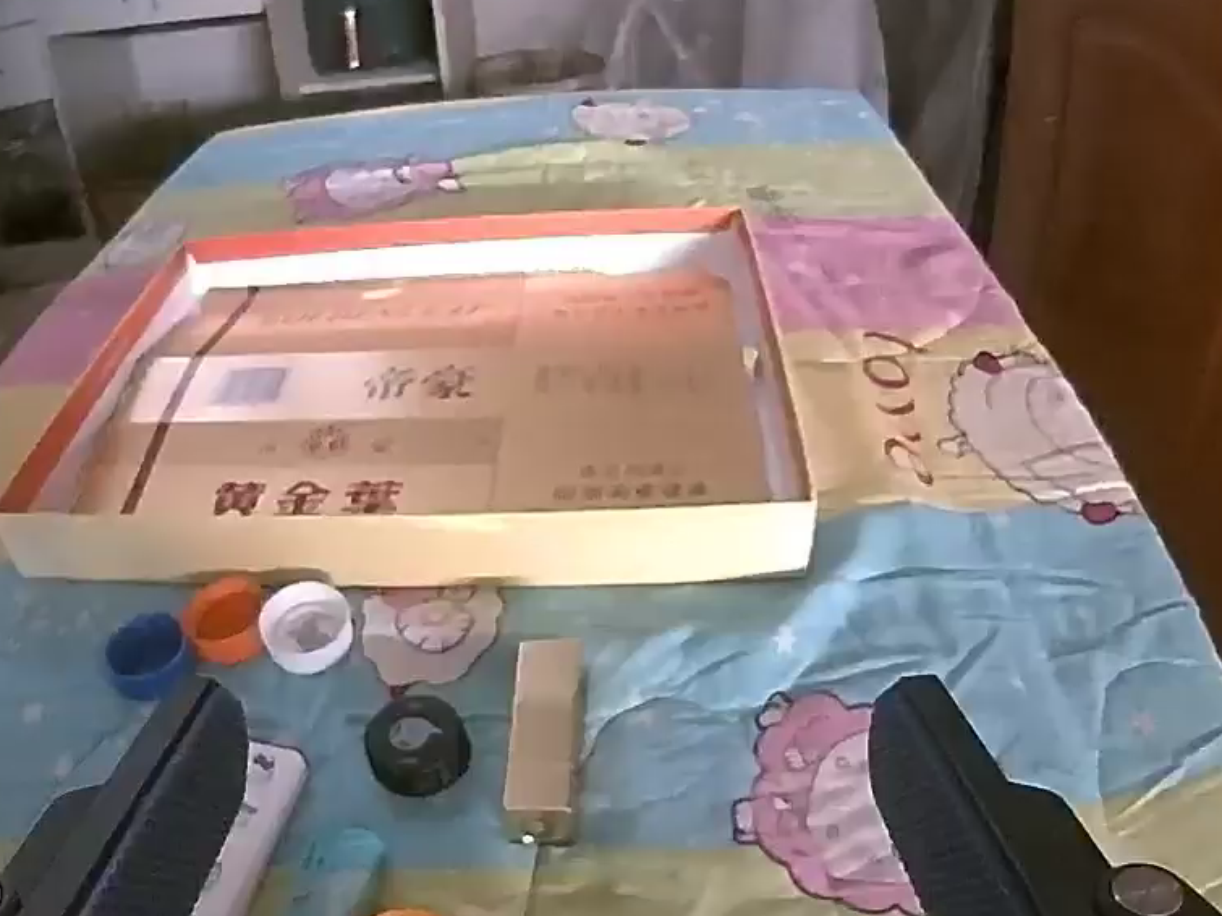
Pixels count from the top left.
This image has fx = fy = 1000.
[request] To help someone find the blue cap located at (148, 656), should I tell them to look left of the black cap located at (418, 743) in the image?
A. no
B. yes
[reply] B
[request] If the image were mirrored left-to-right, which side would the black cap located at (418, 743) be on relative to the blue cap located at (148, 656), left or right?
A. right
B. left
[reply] B
